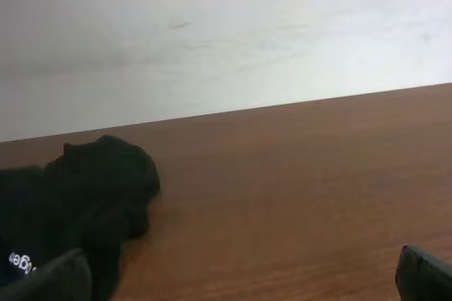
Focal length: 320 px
When adding a border on one side to centre the small white logo seen at (24, 264), which side is left without a border, right or left? Answer in JSON.
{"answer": "right"}

For the small white logo seen at (24, 264) to stay on its side of the gripper but get farther away, must it move left or right in the camera's view? Answer in JSON.
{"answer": "left"}

For someone standing behind the camera and looking the same way, is the garment seen at (16, 215) to their left or right? Answer in JSON.
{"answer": "left"}

